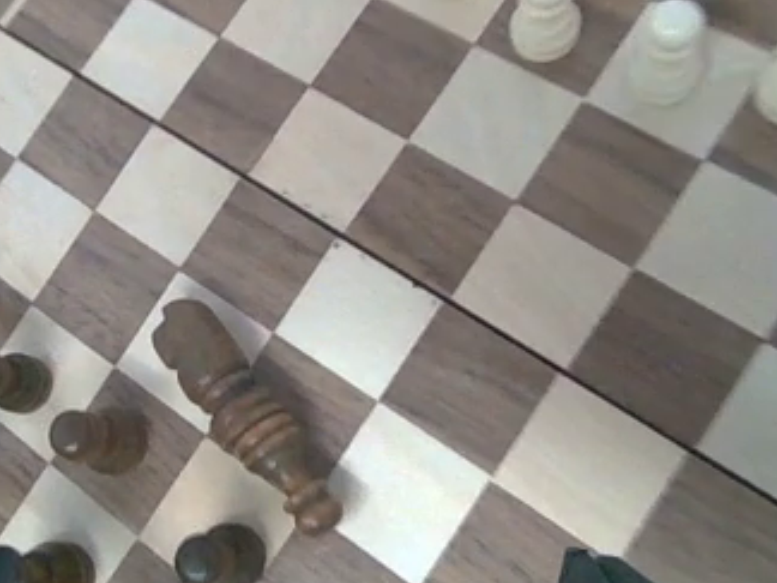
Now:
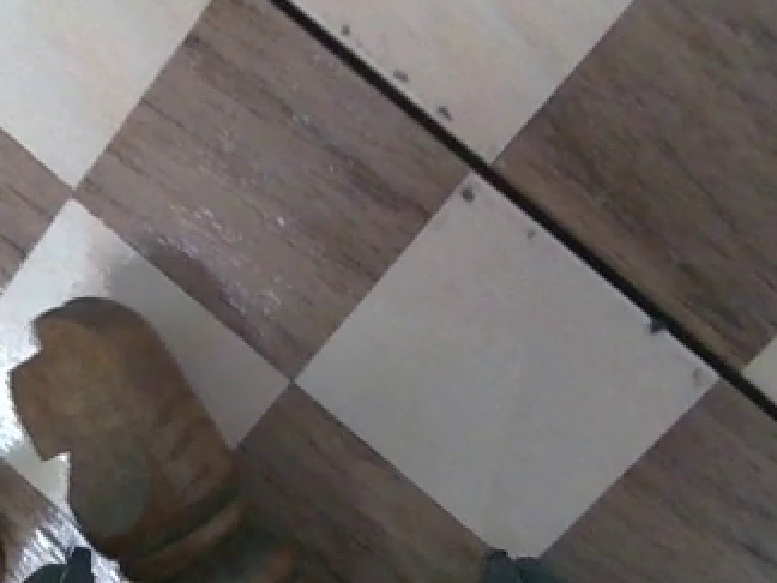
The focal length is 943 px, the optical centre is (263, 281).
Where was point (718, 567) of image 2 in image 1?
[457, 383]
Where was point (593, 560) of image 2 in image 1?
[407, 390]
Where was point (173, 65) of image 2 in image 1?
[219, 214]
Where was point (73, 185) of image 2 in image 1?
[179, 266]
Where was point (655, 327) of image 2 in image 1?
[414, 285]
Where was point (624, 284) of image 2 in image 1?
[400, 271]
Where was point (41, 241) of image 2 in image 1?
[166, 290]
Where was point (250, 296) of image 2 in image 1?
[253, 299]
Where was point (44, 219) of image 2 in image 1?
[167, 281]
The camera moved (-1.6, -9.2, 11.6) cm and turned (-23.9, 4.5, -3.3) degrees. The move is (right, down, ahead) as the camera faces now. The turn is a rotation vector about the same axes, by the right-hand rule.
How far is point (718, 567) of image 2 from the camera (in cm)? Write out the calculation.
Same point in image 1: (457, 383)
Lens distortion: small
Without the rotation = (457, 383) rotated by (23.9, -4.5, 3.3) degrees = (392, -10)
Parallax in y = -10 - 567 = -577 px
Pixels from centre = -10 - 281 = -291 px
Depth = (focal length · move down - pixels from centre · move ahead) / parallax = (943 · (-9.2) - (-291) · 11.6) / (-577) = (-8675.6 - (-3375.6)) / (-577) = -5300 / (-577) = 9.2 cm
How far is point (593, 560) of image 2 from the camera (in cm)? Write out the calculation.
Same point in image 1: (407, 390)
Lens distortion: small
Without the rotation = (407, 390) rotated by (23.9, -4.5, 3.3) degrees = (340, -6)
Parallax in y = -6 - 560 = -566 px
Pixels from centre = -6 - 281 = -287 px
Depth = (focal length · move down - pixels from centre · move ahead) / parallax = (943 · (-9.2) - (-287) · 11.6) / (-566) = (-8675.6 - (-3329.2)) / (-566) = -5346.4 / (-566) = 9.4 cm
